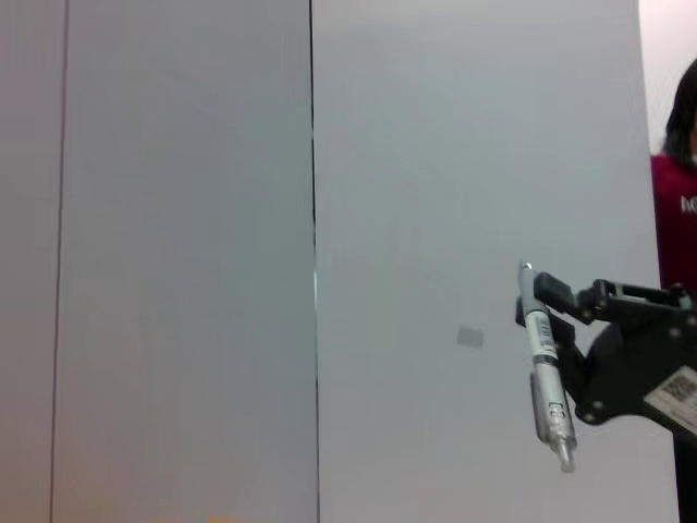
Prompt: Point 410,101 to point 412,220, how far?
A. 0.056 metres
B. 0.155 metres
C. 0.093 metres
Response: B

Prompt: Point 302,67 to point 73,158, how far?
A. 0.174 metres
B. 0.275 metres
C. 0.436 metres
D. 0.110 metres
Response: C

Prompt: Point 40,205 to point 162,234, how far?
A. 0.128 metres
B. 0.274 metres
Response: A

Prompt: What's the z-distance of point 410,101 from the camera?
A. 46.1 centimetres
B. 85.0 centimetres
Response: B

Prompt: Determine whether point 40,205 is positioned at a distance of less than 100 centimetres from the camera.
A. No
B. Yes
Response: B

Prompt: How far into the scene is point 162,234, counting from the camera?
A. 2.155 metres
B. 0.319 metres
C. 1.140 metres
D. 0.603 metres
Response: D

